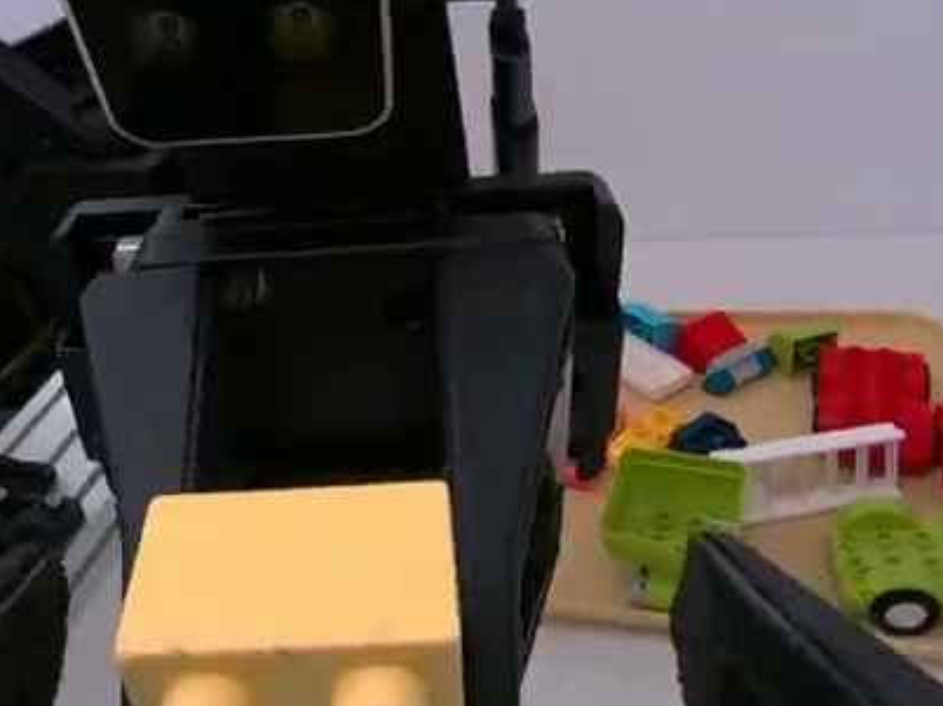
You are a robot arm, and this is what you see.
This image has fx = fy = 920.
[request] Left/right offset of the yellow block @ (287, 629) with respect to the end effector, in centimeters?
[reply] left: 0.8
